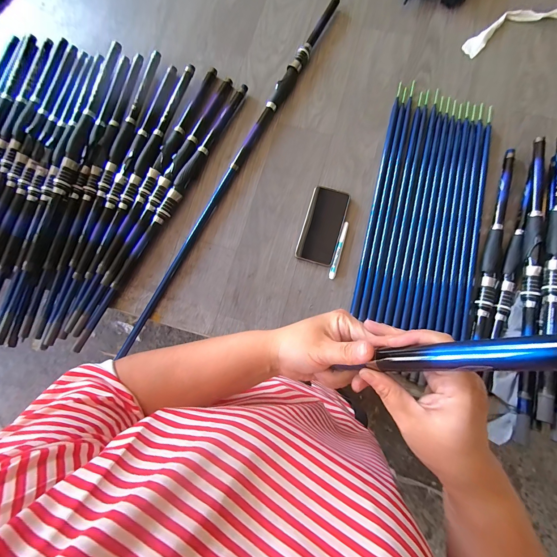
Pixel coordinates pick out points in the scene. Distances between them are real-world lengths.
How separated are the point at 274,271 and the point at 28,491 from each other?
44.9 cm

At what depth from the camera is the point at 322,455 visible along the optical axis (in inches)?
8.79

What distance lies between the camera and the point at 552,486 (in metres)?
1.173

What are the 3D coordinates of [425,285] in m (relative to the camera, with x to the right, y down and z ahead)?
(0.280, 0.013, 0.554)

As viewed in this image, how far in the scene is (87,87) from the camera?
644 millimetres

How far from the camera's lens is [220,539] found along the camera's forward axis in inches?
6.69

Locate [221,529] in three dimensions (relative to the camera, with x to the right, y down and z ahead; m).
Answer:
(-0.035, 0.151, 0.173)

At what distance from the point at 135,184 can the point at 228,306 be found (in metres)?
0.319

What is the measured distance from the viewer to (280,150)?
2.088ft

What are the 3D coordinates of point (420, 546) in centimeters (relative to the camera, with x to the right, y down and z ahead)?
(9.6, 18.2, 19.6)

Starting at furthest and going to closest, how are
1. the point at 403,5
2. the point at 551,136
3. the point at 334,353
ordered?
the point at 403,5 → the point at 551,136 → the point at 334,353

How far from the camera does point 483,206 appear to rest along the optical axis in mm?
599

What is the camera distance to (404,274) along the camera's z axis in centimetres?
56.0

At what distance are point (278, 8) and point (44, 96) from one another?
0.591m

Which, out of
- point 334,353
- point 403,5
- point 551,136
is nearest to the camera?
point 334,353

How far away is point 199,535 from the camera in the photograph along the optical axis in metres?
0.167

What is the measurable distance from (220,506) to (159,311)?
0.437 metres

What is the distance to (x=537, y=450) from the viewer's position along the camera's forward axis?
1189 millimetres

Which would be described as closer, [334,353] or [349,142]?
[334,353]

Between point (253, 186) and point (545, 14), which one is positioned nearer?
point (253, 186)

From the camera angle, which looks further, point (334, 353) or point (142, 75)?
point (142, 75)

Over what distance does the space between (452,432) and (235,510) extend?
0.155 meters

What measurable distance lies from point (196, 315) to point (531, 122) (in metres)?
0.832
